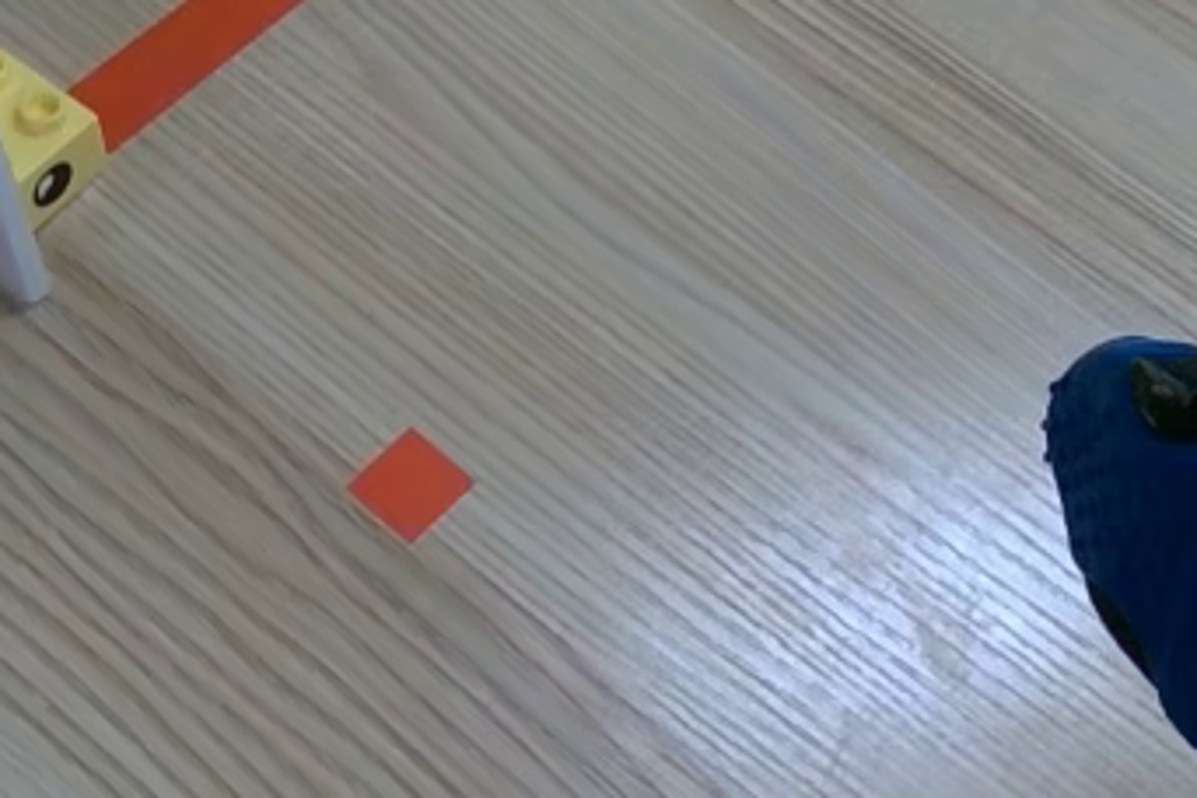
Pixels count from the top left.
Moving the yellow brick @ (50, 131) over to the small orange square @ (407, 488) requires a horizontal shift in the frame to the right.
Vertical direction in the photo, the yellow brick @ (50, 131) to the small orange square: down.
